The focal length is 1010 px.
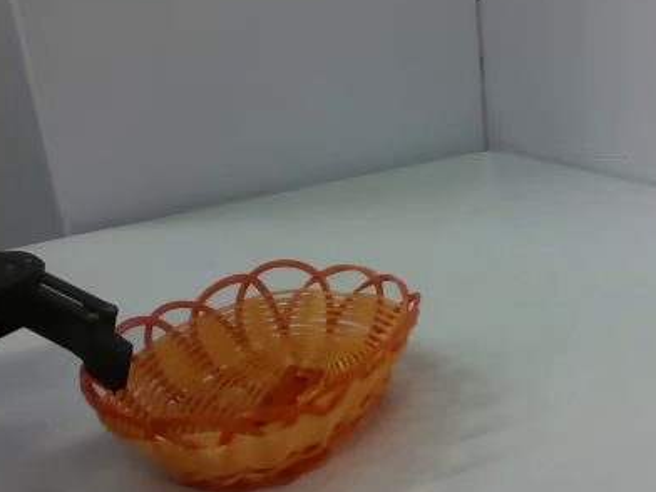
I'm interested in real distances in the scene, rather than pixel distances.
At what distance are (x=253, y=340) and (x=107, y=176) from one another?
409 mm

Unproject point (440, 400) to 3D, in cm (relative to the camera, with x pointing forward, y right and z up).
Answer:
(45.0, 5.1, -6.9)

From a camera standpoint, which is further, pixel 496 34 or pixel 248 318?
pixel 496 34

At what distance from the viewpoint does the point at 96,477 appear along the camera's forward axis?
1.380 ft

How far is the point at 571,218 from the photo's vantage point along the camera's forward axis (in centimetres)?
71.0

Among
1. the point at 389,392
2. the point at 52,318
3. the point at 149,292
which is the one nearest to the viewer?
the point at 52,318

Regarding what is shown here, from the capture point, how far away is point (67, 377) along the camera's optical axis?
0.535 metres

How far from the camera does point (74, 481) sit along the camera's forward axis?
420 mm

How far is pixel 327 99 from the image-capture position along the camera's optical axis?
35.91 inches

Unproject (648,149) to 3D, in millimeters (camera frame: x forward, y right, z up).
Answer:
(767, 240, 72)

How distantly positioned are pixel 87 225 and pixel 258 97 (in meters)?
0.183

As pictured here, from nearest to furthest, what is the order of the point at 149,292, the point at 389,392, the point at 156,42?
the point at 389,392
the point at 149,292
the point at 156,42

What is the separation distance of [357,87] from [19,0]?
293 mm

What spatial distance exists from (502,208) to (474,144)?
0.228 meters

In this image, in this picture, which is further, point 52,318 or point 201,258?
point 201,258

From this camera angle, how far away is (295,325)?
494 millimetres

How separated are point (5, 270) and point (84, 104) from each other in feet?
1.584

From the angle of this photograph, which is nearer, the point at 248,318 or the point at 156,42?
the point at 248,318

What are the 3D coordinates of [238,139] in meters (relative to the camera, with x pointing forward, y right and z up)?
(0.890, -0.078, 0.092)

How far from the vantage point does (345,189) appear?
88.8 cm

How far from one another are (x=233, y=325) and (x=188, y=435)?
116 millimetres

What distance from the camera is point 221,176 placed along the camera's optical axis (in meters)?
0.892

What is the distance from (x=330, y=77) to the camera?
90.9 cm
